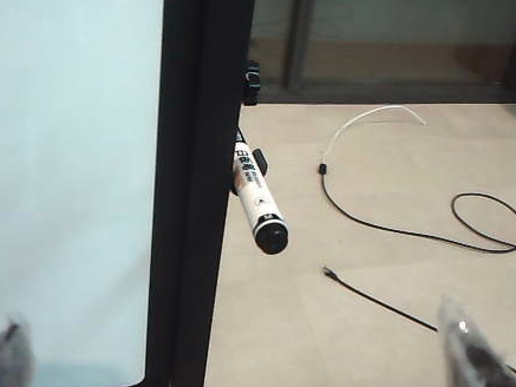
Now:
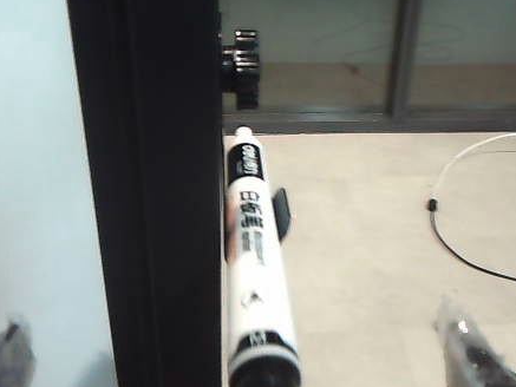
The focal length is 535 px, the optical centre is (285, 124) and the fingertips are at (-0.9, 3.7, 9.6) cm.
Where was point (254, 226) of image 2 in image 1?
[250, 169]
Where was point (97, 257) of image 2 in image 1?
[151, 191]
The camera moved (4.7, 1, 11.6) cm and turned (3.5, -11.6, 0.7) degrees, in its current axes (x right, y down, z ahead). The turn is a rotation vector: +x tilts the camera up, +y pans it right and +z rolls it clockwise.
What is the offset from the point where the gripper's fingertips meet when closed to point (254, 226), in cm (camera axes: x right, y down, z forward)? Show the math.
Same point in image 1: (250, 169)
Lens distortion: small
Corrected for the turn = (250, 169) rotated by (-3.5, 11.6, -0.7) degrees = (360, 202)
Shift in x = 360 - 254 = 106 px
Pixels from centre = 360 - 285 = 75 px
Depth = (focal length · move right - pixels from centre · move ahead) / shift = (535 · 4.7 - 75 · 11.6) / 106 = (2514.5 - 870) / 106 = 1644.5 / 106 = 15.5 cm
Right of the camera = (x - centre x) · depth / focal length = (254 - 285) · 15.5 / 535 = -0.9 cm
Down from the camera = (y - centre y) · depth / focal length = (226 - 124) · 15.5 / 535 = 3.0 cm
From the fingertips = (right, down, depth) - fingertips = (-0.9, 3.0, 15.5) - (-0.9, 3.7, 9.6) = (0.0, -0.7, 5.9) cm
Between the fingers? no
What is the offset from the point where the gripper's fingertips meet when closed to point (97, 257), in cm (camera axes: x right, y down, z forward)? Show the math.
Same point in image 1: (151, 191)
Lens distortion: small
Corrected for the turn = (151, 191) rotated by (-3.5, 11.6, -0.7) degrees = (262, 223)
Shift in x = 262 - 97 = 165 px
Pixels from centre = 262 - 285 = -23 px
Depth = (focal length · move right - pixels from centre · move ahead) / shift = (535 · 4.7 - (-23) · 11.6) / 165 = (2514.5 - (-266.8)) / 165 = 2781.3 / 165 = 16.9 cm
Right of the camera = (x - centre x) · depth / focal length = (97 - 285) · 16.9 / 535 = -5.9 cm
Down from the camera = (y - centre y) · depth / focal length = (257 - 124) · 16.9 / 535 = 4.2 cm
From the fingertips = (right, down, depth) - fingertips = (-5.9, 4.2, 16.9) - (-0.9, 3.7, 9.6) = (-5.0, 0.5, 7.3) cm
Between the fingers? no
